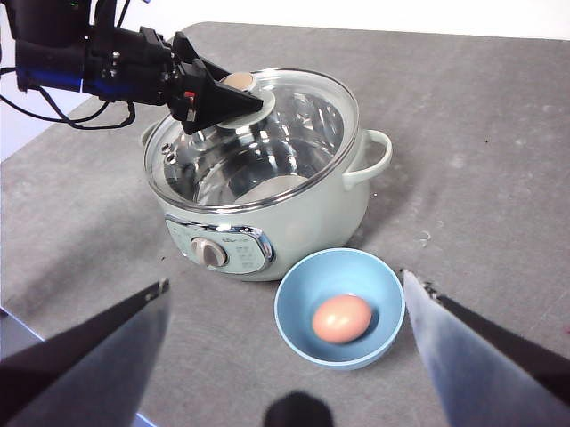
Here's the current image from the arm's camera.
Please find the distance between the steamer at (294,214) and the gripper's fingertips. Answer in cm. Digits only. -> 24.0
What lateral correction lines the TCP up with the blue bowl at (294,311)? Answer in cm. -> right 0.3
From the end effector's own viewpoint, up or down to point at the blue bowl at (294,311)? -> down
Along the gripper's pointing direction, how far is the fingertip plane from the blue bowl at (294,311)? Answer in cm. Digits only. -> 22.0
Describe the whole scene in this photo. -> A black robot gripper reaches in from the upper left to the top of a pale electric cooker with a clear lid. In front of the cooker, a blue bowl holding a pinkish-brown, egg-like object sits on a grey surface. Blurry dark gripper parts show along the bottom edge.
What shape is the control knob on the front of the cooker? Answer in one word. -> Round
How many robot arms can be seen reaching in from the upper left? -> There is one robot arm reaching in from the upper left.
